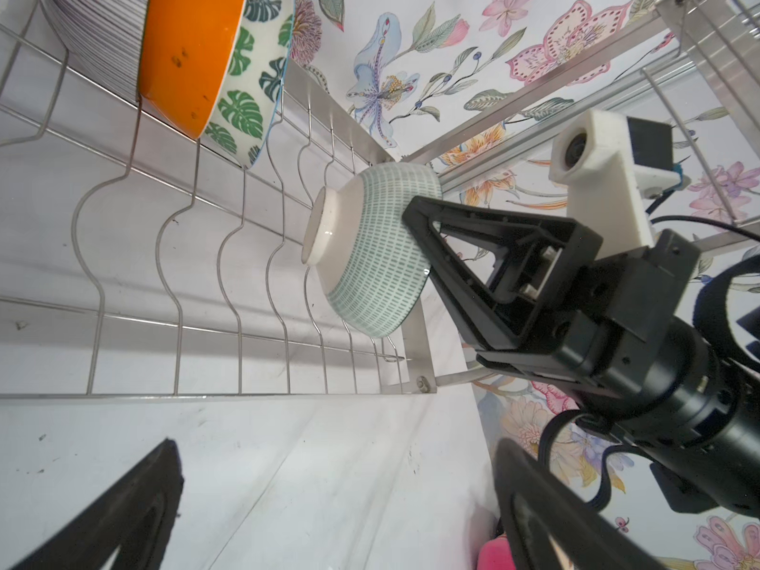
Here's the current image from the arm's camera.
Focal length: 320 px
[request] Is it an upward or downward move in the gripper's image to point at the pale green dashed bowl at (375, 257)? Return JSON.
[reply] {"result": "up"}
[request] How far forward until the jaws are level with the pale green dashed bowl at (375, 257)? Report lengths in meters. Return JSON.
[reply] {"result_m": 0.099}
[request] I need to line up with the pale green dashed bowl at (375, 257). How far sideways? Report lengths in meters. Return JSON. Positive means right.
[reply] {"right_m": 0.022}
